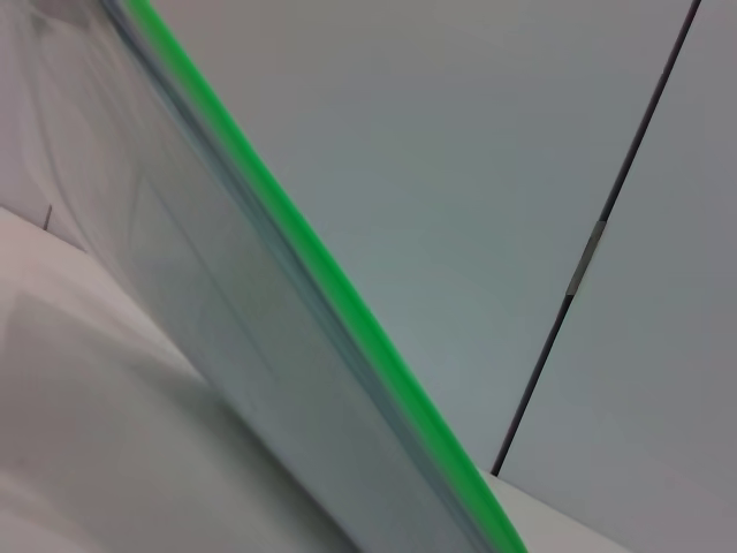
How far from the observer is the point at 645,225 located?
1.245 feet

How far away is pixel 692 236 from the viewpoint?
370 mm

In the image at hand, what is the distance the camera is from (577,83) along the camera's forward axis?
0.39 metres

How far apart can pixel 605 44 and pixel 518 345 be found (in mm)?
174

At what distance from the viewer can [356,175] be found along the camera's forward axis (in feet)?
1.47

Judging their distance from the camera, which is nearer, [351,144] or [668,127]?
[668,127]

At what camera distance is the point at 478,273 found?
1.381ft

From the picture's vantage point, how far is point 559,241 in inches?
15.70

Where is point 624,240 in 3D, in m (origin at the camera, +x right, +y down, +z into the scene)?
(0.136, -0.021, 0.385)

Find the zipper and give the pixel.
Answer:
[312, 259]

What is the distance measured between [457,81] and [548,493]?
0.825 feet

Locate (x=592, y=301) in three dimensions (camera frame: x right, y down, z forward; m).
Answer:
(0.122, 0.013, 0.397)

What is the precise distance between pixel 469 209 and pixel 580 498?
0.597ft

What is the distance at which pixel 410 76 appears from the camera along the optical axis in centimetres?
42.7

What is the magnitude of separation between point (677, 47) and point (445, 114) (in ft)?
0.42

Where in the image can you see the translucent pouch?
[232, 312]

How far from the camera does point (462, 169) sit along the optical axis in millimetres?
418
